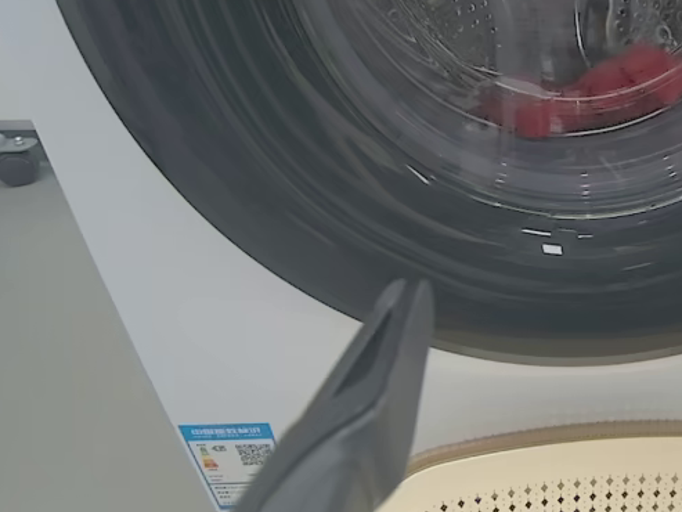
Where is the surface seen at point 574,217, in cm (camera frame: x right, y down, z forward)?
(13.0, -2.1, 36.8)

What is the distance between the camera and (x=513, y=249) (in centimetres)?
36.6

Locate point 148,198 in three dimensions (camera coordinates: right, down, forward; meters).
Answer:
(-0.100, -0.032, 0.409)

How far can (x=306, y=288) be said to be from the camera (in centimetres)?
39.3

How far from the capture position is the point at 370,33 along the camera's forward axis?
36.0 cm

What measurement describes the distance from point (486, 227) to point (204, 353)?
21.4 cm

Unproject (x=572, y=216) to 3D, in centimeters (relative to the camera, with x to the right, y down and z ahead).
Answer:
(12.9, -2.2, 36.8)

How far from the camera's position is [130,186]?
40.7 cm

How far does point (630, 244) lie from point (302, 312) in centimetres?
20.5

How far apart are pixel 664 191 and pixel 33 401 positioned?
1.709 feet

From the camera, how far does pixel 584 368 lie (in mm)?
428

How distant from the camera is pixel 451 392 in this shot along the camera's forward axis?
458 mm

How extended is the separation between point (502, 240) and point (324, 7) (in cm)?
15.2

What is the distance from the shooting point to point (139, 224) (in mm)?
422

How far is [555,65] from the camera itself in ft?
1.232

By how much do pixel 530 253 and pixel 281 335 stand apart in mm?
174

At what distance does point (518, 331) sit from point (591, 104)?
0.144m

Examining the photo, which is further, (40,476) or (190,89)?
(40,476)

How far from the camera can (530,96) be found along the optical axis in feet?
1.269
